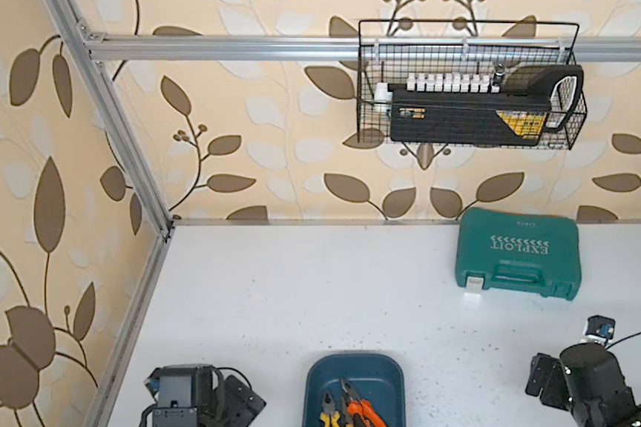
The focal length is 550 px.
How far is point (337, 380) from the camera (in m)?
0.969
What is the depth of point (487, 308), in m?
1.094
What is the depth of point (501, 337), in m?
1.040
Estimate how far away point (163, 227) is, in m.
1.256
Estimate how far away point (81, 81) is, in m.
0.970
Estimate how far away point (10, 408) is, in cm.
78.9
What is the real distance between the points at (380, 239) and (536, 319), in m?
0.380
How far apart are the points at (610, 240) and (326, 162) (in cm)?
64.4
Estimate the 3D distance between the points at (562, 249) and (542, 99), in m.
0.378
